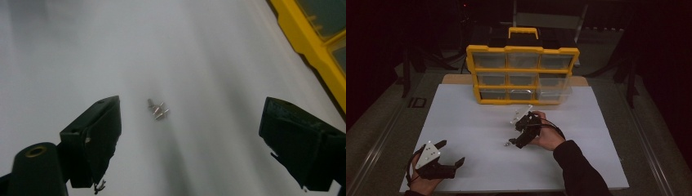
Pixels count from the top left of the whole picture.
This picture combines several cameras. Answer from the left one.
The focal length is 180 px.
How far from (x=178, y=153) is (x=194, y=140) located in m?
0.02

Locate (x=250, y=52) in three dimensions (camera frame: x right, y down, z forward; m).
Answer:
(0.099, -0.058, 0.227)

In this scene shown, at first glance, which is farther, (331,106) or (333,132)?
(331,106)

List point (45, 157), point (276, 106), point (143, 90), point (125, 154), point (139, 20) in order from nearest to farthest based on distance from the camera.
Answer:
point (45, 157), point (276, 106), point (125, 154), point (143, 90), point (139, 20)

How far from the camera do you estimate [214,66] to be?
0.710ft

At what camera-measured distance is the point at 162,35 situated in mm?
223

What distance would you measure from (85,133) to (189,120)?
0.14 metres

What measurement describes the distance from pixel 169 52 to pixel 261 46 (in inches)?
4.81

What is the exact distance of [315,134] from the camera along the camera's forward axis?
6.5 centimetres

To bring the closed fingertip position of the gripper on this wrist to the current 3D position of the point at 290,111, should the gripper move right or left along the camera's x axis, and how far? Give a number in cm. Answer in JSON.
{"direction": "right", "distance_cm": 4.2}

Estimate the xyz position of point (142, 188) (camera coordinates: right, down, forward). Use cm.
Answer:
(-2.9, 8.7, 17.0)

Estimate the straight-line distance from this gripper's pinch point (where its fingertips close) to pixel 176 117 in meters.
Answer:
0.08

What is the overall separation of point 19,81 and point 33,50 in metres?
0.04

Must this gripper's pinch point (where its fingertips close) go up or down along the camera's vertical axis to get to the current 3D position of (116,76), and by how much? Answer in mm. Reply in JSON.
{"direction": "up", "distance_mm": 31}

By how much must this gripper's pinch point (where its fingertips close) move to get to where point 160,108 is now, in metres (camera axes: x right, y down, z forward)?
(-0.022, 0.005, 0.083)

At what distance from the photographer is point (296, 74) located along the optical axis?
0.22 metres

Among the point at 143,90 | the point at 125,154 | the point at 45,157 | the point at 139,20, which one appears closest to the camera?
the point at 45,157

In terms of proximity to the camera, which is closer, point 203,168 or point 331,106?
point 203,168

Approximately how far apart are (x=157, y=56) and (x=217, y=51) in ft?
0.25

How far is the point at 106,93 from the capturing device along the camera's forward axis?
0.19m

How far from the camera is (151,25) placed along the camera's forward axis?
226 mm

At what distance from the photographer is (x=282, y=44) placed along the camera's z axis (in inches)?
9.29

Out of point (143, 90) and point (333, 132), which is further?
point (143, 90)

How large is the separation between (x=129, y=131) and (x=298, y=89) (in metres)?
0.21

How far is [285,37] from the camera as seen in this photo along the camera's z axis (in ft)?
0.79

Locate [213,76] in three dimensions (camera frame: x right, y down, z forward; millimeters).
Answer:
(49, -26, 212)

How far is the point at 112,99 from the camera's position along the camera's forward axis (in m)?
0.09
